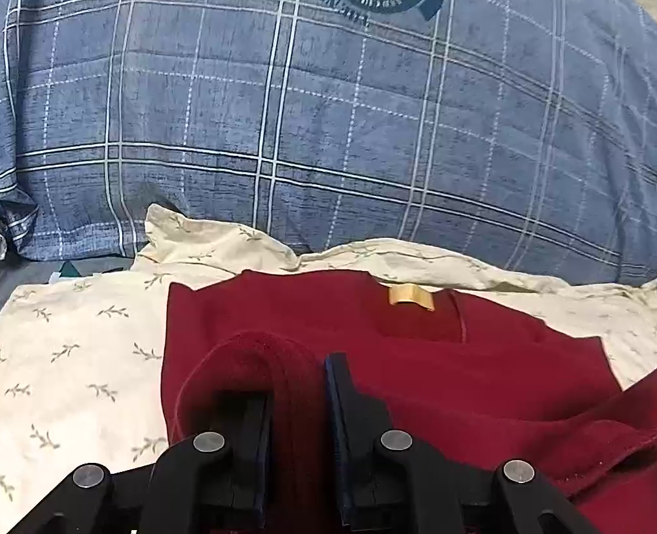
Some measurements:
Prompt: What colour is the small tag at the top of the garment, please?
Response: Yellowish-orange

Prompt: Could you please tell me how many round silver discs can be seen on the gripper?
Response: There are four round silver discs on the gripper.

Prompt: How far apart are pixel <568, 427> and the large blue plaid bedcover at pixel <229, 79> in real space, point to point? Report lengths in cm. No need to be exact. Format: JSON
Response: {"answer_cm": 42}

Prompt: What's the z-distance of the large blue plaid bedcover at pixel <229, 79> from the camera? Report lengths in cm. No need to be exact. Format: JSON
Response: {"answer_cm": 37}

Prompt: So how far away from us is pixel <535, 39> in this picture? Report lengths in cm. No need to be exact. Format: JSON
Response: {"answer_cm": 39}

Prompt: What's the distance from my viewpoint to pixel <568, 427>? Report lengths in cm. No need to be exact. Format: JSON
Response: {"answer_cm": 20}

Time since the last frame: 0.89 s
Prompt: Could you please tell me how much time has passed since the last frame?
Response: It has been 0.89 seconds since the last frame.

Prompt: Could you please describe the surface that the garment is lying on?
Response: It is lying on a pale fabric printed with small leafy sprigs.

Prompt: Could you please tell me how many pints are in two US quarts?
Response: Four pints

